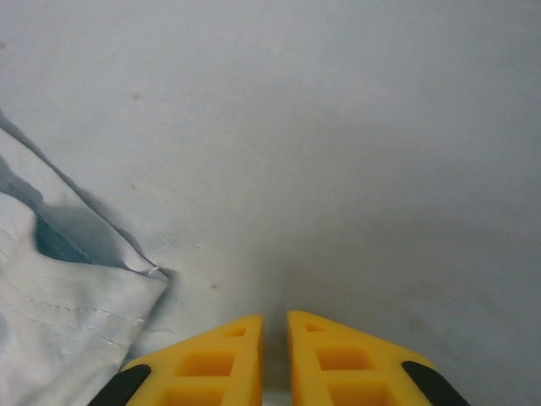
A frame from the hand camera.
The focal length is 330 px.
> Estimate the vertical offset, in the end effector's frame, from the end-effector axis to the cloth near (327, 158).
Up 4.3 centimetres
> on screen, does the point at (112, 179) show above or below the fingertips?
Above
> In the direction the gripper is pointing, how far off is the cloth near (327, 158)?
2.1 centimetres
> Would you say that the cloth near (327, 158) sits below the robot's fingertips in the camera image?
No
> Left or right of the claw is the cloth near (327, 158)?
Right
